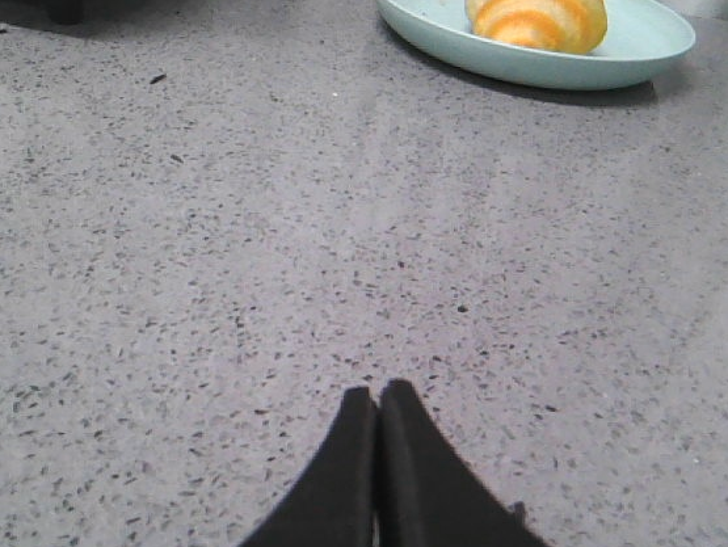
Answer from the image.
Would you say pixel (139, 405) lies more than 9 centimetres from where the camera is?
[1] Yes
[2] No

1

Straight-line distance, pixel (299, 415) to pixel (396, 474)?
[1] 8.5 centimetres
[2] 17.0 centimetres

1

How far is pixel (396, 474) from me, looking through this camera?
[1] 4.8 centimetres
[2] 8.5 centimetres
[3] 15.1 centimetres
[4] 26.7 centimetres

2

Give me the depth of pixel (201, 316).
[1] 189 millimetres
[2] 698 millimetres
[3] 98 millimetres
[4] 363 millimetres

1

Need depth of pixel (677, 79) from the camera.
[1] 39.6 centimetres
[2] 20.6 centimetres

1

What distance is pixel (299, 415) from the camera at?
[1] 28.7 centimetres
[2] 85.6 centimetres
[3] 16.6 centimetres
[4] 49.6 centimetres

3

